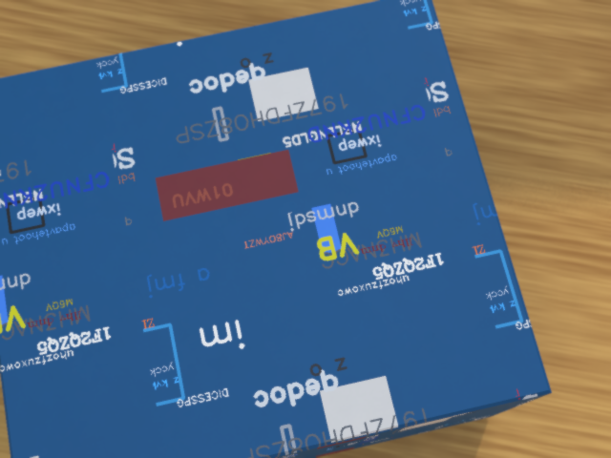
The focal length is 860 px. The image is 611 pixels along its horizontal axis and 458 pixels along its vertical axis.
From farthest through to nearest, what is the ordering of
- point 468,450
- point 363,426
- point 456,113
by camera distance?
point 468,450 > point 456,113 > point 363,426

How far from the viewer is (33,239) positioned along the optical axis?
0.725ft

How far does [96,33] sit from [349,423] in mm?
190

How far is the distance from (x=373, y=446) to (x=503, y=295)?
3.50 inches

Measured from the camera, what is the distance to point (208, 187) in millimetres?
225

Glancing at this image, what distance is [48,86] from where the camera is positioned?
23.3 centimetres

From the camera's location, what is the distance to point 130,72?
23.4cm

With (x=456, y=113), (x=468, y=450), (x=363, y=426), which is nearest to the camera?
(x=363, y=426)

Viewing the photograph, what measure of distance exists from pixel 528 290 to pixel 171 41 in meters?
0.158

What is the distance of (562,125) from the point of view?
31.3 centimetres

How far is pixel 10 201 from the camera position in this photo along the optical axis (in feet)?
0.735

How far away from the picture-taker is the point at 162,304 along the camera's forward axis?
21.6cm

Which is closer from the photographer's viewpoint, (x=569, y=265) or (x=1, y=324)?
(x=1, y=324)

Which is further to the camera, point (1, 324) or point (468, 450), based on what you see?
point (468, 450)

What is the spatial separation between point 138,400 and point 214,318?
27mm

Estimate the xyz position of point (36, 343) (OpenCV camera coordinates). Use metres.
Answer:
(-0.066, 0.028, 0.213)

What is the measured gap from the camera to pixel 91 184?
225 millimetres

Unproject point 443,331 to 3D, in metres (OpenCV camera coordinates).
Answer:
(0.034, 0.025, 0.213)

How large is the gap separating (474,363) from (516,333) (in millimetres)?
13

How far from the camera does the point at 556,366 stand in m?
0.288

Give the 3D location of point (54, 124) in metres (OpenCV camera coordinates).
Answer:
(-0.067, -0.028, 0.230)

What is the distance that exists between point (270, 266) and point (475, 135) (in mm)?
125
